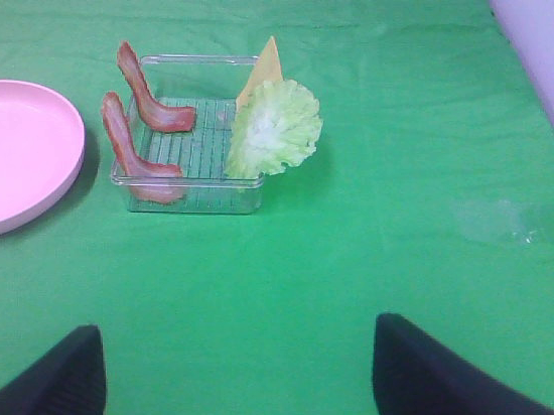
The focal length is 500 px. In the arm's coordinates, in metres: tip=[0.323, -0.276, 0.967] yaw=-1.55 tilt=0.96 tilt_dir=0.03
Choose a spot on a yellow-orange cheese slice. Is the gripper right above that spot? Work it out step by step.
Yellow-orange cheese slice: pixel (261, 68)
Where the gripper would land: below the picture
Gap right in the picture ~ 0.037 m
Gap up in the picture ~ 0.368 m
Picture right, in the arm's axes = (cos(yaw), sin(yaw)) = (cos(-1.55), sin(-1.55)) = (0.021, -1.000)
Picture up, in the arm's axes = (-sin(yaw), cos(yaw)) = (1.000, 0.021)
Move = gap right * picture right + gap up * picture up = 0.037 * (0.021, -1.000) + 0.368 * (1.000, 0.021) = (0.369, -0.029) m
Target = tip + move = (0.323, -0.276) + (0.369, -0.029) = (0.692, -0.305) m
Length of the move = sqrt(0.369**2 + (-0.029)**2) = 0.370 m
Lined up (within 0.02 m)? 0.370 >= 0.02, so no
